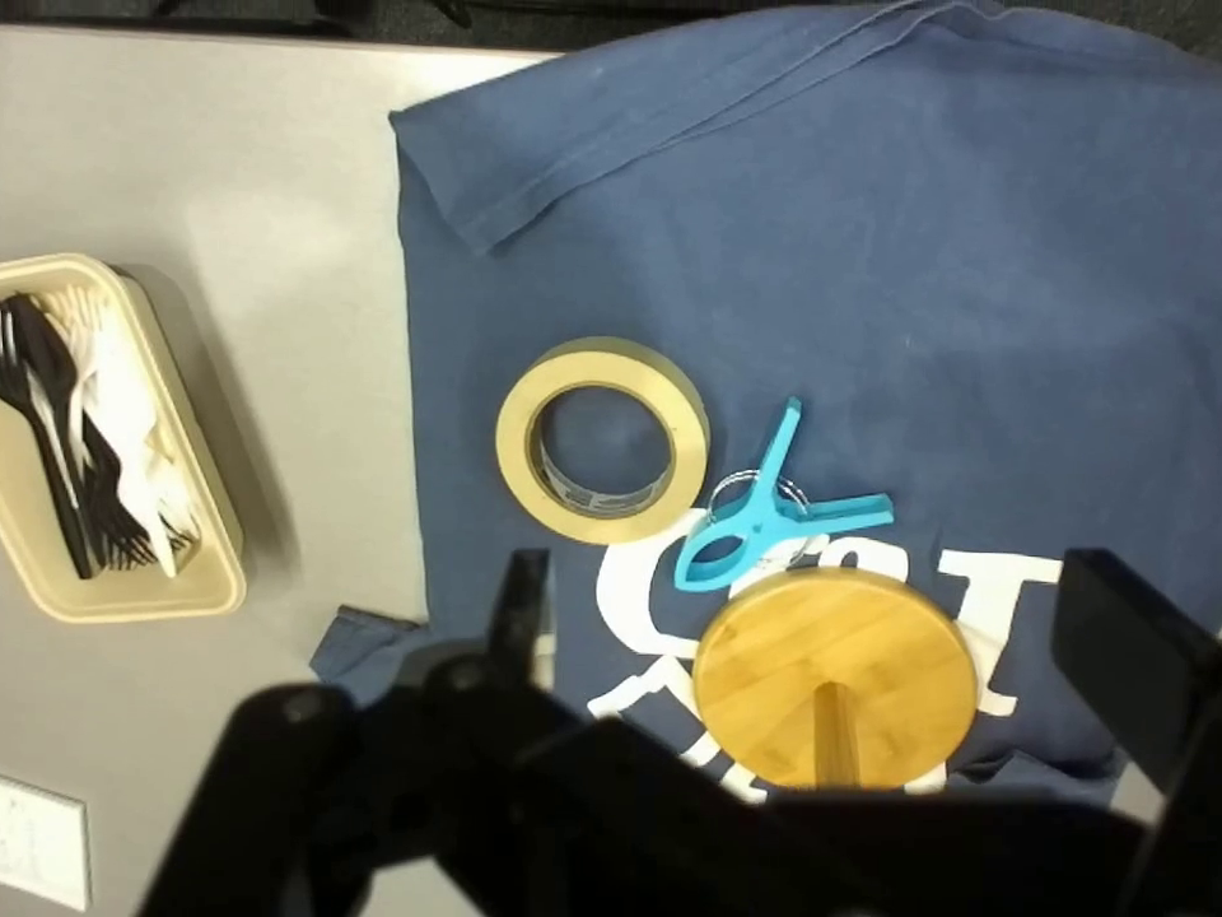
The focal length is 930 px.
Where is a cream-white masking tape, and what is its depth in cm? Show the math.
Position in the image: (517, 440)
Opposite edges: (495, 441), (708, 441)
Span in pixels = 708 - 495 = 213 px
Actual span: about 11.5 cm
Distance = focal length * actual span / span in pixels = 930 * 11.5 / 213 = 50.2 cm
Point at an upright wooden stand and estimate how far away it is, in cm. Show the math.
Position in the image: (835, 676)
Opposite edges: (691, 677), (976, 677)
Span in pixels = 976 - 691 = 285 px
Actual span: about 16.3 cm
Distance = focal length * actual span / span in pixels = 930 * 16.3 / 285 = 53.2 cm
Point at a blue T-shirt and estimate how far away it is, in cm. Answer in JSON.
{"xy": [947, 280], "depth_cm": 44.7}
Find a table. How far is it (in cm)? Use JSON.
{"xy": [311, 164], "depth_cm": 47.0}
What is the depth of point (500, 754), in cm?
10.0
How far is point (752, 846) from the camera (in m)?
0.080
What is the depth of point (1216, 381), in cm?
44.5
